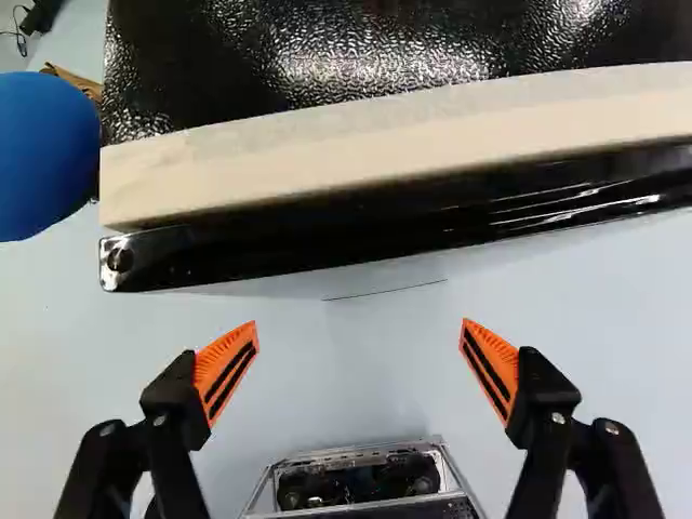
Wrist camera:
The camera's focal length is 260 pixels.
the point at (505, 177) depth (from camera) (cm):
15.1
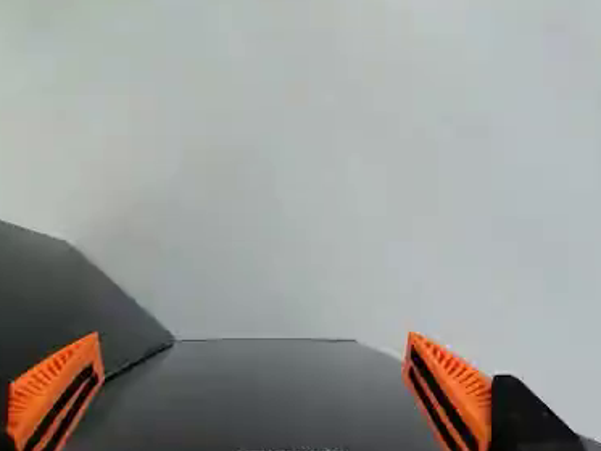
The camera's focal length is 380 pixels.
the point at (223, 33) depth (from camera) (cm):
111.7
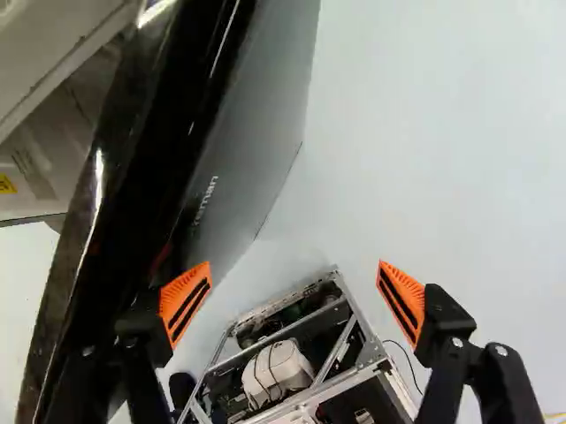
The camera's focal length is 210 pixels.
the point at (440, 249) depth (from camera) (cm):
89.6
